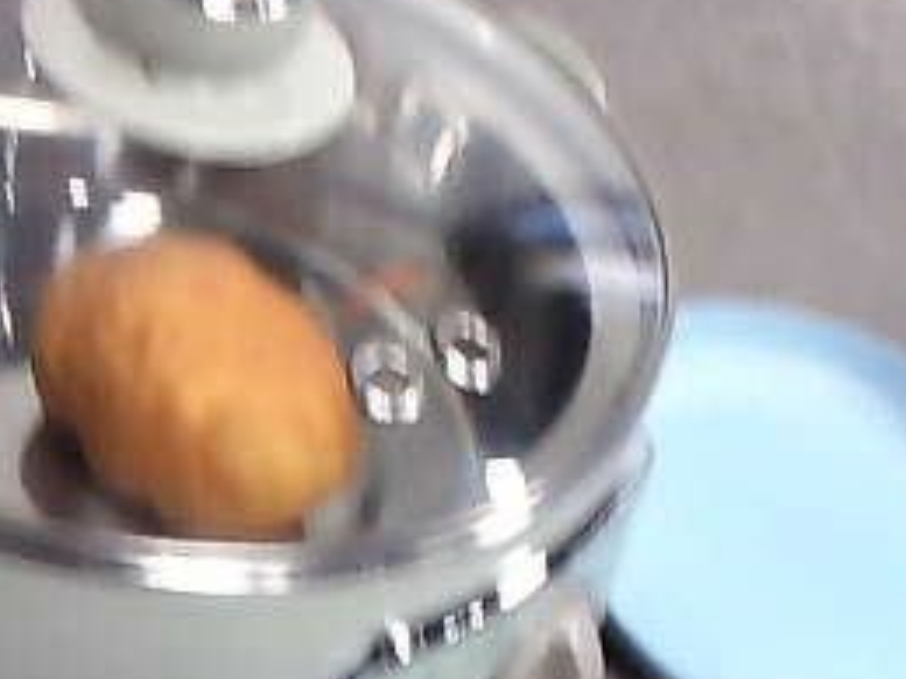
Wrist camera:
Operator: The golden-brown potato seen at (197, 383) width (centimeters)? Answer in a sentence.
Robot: A gripper closing on the golden-brown potato seen at (197, 383) needs an opening of about 6.5 cm.
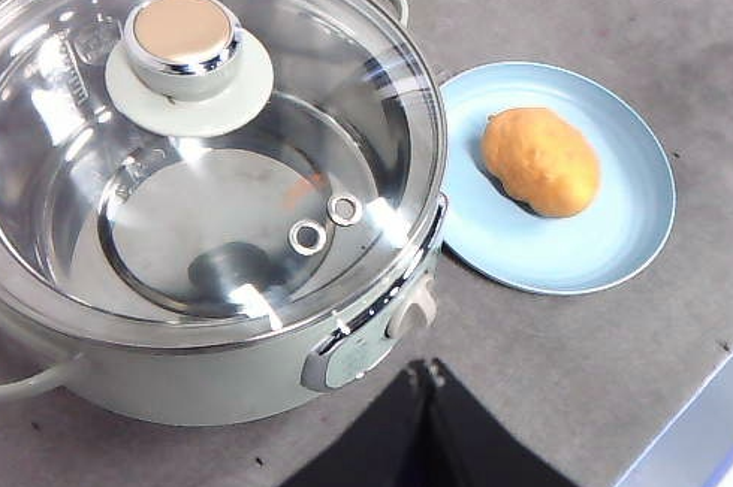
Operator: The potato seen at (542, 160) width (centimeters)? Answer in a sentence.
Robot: A gripper closing on the potato seen at (542, 160) needs an opening of about 6.4 cm.
